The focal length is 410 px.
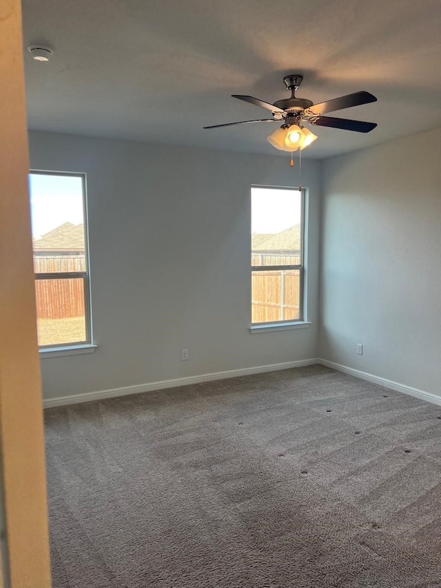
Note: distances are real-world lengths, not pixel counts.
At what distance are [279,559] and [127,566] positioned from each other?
2.32 feet

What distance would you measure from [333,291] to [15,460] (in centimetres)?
475

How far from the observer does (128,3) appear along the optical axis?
174 cm

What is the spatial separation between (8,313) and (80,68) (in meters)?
2.34

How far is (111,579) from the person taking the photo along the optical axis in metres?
1.82

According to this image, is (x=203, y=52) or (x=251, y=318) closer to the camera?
(x=203, y=52)

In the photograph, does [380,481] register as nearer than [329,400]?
Yes

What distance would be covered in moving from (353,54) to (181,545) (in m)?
2.73

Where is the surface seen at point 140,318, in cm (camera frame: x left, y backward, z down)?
(83, -420, 25)

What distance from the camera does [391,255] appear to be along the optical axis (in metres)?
4.20

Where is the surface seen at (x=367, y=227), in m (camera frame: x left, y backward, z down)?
(-1.62, -4.47, -0.73)

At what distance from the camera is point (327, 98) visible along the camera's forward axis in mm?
2951

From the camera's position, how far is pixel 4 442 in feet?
1.77

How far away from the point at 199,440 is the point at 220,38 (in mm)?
2654

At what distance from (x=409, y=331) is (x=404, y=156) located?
1744 mm

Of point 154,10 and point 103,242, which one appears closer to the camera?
point 154,10

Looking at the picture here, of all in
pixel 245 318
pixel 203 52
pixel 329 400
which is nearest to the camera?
pixel 203 52

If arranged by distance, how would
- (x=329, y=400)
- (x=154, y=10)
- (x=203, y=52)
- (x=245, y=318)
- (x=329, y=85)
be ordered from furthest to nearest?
(x=245, y=318) → (x=329, y=400) → (x=329, y=85) → (x=203, y=52) → (x=154, y=10)

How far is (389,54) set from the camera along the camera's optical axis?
2223 mm

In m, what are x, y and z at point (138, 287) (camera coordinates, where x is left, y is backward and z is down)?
(0.83, -4.16, -0.06)

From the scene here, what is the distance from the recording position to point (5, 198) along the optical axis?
1.69 ft

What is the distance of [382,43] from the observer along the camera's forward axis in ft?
6.93

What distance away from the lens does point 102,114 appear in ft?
10.5
